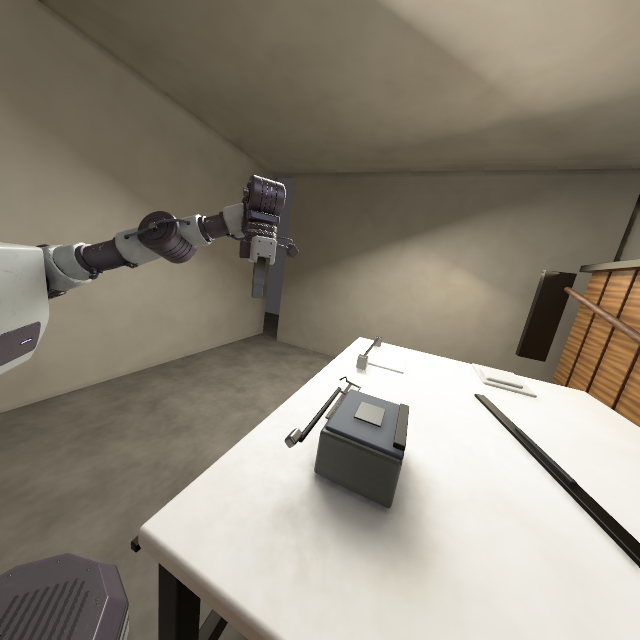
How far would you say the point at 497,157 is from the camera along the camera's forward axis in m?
2.391

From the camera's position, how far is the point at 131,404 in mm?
1951

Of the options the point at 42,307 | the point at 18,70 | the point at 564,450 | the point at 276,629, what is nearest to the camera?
the point at 276,629

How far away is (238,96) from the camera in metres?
2.050

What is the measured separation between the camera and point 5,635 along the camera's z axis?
620mm

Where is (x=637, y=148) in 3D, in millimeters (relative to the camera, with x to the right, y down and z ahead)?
(2644, -1428, 1970)

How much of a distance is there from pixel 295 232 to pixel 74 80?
2.450 meters

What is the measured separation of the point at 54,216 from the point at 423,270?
352.2 cm

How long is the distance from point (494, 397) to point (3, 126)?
10.936ft

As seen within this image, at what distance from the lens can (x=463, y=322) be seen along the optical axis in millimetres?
2966

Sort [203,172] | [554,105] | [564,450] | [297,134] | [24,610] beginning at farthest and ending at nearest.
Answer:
[203,172], [297,134], [554,105], [564,450], [24,610]

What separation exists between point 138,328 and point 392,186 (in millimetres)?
3382

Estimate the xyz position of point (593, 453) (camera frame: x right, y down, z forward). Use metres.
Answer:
(1.115, 0.544, 0.964)

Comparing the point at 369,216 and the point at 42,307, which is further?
the point at 369,216

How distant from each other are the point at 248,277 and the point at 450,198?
2948 millimetres

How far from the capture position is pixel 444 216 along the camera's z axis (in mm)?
2890

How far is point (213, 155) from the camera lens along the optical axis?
2.741m

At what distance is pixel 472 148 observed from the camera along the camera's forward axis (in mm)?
2302

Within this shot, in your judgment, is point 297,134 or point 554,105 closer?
point 554,105

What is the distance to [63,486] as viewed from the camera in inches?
49.04

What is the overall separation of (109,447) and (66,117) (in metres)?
2.277

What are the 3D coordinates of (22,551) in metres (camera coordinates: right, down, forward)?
(-1.225, 0.953, 0.974)
